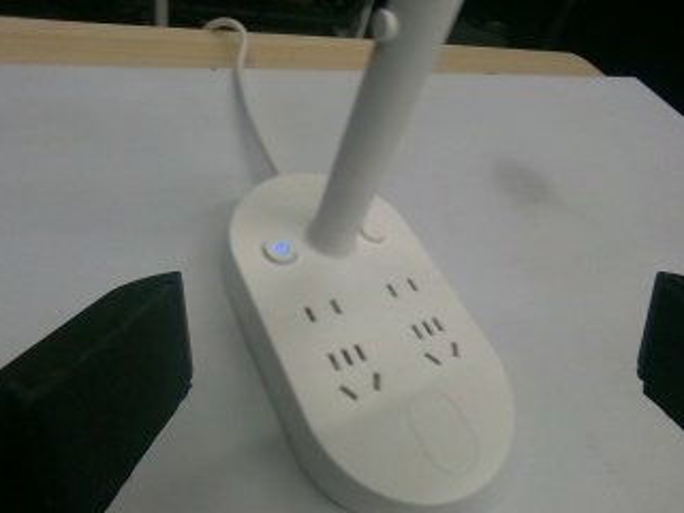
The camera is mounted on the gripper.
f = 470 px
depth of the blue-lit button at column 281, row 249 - 9 in
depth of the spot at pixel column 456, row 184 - 14 in
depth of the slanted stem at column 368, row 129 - 7 in
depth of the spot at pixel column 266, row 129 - 13 in
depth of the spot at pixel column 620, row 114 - 20 in
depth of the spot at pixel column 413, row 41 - 6 in
